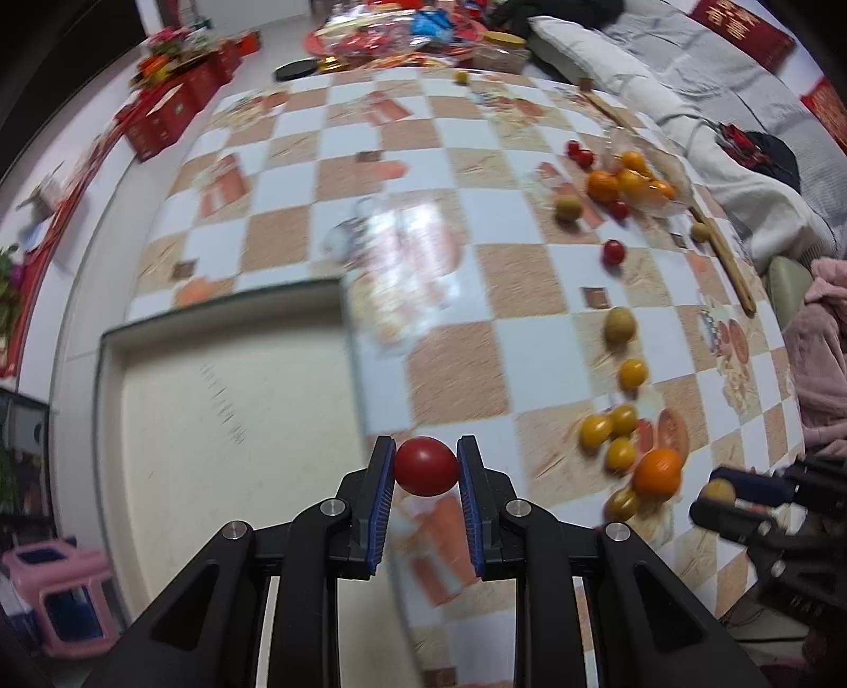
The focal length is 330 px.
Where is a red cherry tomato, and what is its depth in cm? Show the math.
Position in the image: (425, 465)
Opposite edges: (426, 436), (426, 497)
Size in pixels = 497 − 436 = 61 px
Real size ≈ 2.3 cm
Depth = focal length × real size / size in pixels = 330 × 2.3 / 61 = 12.4 cm
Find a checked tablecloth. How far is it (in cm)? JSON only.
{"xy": [296, 132], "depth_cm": 29.0}
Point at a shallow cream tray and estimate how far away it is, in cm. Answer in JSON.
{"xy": [223, 401], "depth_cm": 18.9}
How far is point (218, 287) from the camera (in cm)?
22.2
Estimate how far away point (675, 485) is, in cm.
16.5
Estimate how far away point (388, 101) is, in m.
0.32
